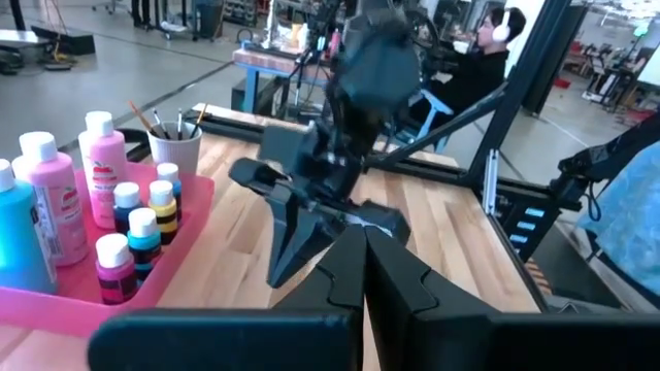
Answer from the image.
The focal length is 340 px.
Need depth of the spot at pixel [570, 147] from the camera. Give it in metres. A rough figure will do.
4.26

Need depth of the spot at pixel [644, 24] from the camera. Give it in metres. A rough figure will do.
4.61

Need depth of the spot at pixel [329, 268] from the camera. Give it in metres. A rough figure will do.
0.07

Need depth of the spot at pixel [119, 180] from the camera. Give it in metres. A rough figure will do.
0.45

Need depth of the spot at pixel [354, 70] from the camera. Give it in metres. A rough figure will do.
0.26

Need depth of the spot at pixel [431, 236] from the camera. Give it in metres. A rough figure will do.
0.62

